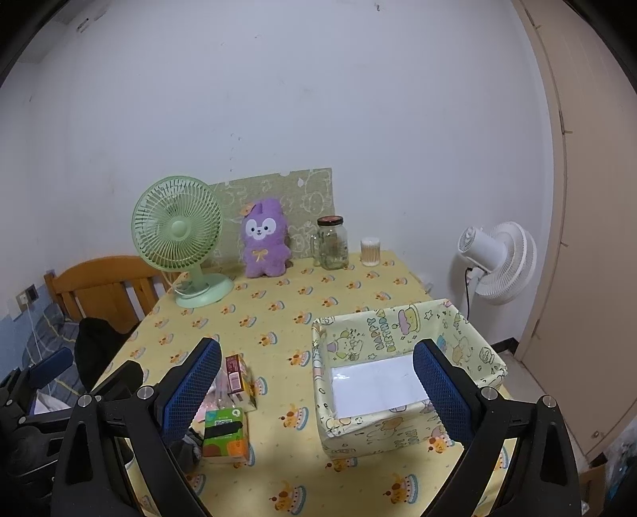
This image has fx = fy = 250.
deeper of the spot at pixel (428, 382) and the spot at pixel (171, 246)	The spot at pixel (171, 246).
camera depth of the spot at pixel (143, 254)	44.0 cm.
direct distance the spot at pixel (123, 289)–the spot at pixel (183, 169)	55.2 cm.
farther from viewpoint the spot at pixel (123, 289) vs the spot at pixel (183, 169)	The spot at pixel (123, 289).
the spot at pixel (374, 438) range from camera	18.6 cm.
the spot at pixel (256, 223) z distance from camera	67.1 cm.
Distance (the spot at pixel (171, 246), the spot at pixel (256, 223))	26.8 cm.
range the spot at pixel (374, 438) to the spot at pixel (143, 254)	53.8 cm.
